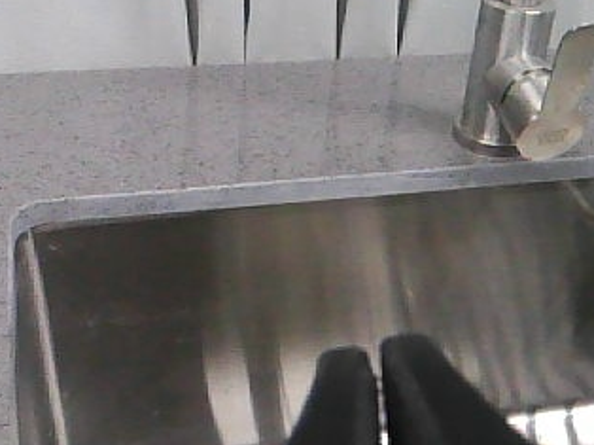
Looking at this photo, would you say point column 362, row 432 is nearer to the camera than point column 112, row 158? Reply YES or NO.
YES
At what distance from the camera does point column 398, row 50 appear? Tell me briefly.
The camera is 68.5cm from point column 398, row 50.
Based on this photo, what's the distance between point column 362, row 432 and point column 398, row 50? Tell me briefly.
61.6cm
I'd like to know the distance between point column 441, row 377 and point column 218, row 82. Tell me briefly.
They're about 53.6cm apart.
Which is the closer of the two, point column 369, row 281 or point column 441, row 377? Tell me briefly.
Point column 441, row 377 is nearer.
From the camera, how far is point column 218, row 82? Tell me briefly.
Estimated at 62.4cm.
